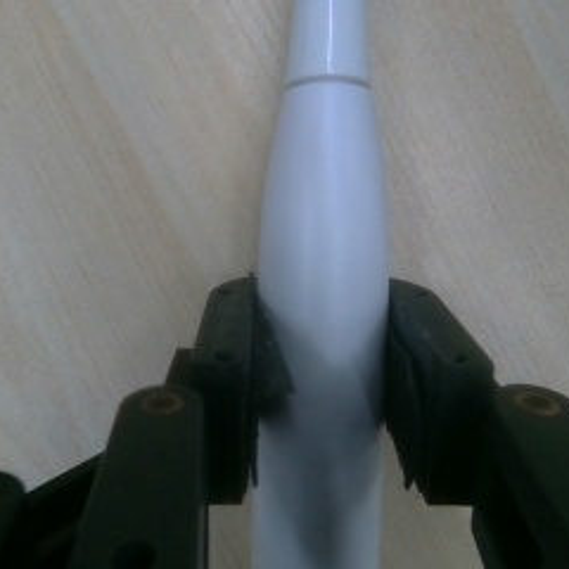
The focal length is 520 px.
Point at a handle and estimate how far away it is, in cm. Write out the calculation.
Pixel: (325, 224)
Edge pixels: (259, 283), (387, 285)
Size in pixels = sqrt((387 - 259)**2 + (285 - 283)**2) = 128 px
True size ~ 2.2 cm
Distance from the camera = focal length * true size / size in pixels = 520 * 2.2 / 128 = 8.9 cm
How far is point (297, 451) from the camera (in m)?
0.09
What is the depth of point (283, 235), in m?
0.08
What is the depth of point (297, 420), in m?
0.09
